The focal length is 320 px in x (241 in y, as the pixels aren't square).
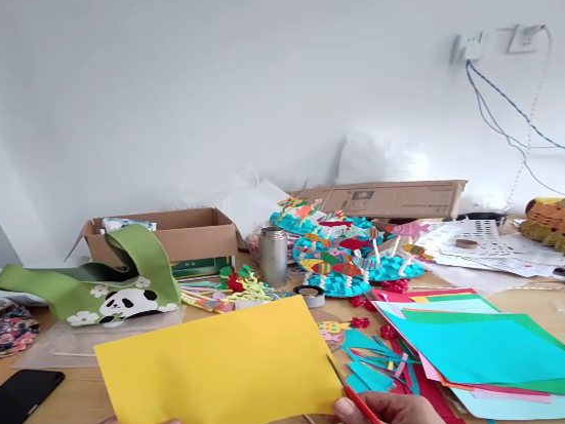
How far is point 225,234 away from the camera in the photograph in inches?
27.85

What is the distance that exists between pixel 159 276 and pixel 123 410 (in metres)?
0.310

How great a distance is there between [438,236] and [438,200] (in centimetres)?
16.2

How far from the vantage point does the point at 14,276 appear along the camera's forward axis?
43.0 centimetres

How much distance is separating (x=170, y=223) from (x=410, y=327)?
0.676m

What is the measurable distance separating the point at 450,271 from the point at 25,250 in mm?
1429

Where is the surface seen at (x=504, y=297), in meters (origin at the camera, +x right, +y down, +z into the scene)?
(0.442, 0.231, 0.668)

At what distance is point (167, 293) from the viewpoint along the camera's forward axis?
55.9 cm

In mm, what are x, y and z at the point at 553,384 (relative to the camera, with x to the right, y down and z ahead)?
(350, 295, 407)

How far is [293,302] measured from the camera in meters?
0.301

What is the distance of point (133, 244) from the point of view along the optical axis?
1.505ft

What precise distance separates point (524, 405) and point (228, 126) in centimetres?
134.3

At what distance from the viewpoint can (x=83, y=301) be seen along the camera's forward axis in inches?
19.20

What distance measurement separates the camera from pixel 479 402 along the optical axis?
36.8 cm

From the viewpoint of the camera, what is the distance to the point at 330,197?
3.604 ft

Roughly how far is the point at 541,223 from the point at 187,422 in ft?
3.842

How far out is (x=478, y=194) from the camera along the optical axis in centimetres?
133.5

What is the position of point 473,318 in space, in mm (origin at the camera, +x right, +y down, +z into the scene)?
(333, 248, 568)
